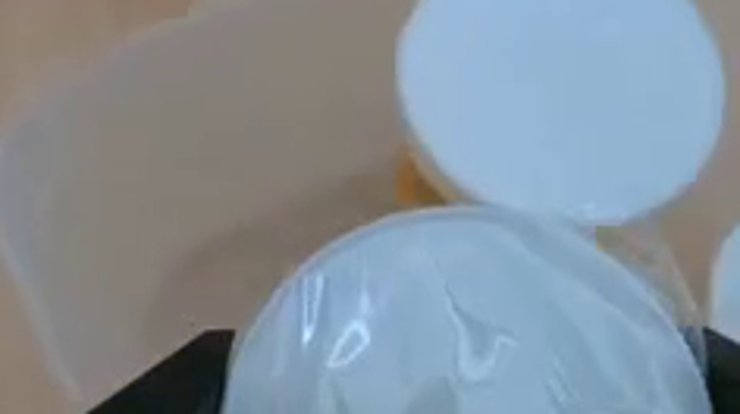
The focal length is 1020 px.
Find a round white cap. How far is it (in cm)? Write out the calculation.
Location: (556, 67)
Opposite edges: (399, 41), (723, 112)
Span in the image = sqrt((723 - 399)^2 + (112 - 41)^2) = 332 px
Actual span: about 4.4 cm
Distance from the camera = focal length * actual span / span in the image = 1020 * 4.4 / 332 = 13.5 cm
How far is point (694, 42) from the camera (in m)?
0.14
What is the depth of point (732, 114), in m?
0.21
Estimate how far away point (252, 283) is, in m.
0.19
